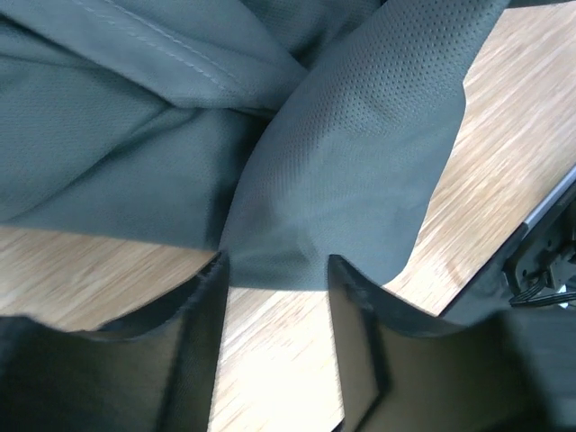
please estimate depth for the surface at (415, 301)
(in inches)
10 in
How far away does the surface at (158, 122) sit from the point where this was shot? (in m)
0.13 m
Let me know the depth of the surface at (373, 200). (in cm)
15 cm
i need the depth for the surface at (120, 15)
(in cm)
12 cm
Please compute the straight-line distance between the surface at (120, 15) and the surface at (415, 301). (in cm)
23 cm
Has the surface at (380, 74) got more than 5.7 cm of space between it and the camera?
Yes
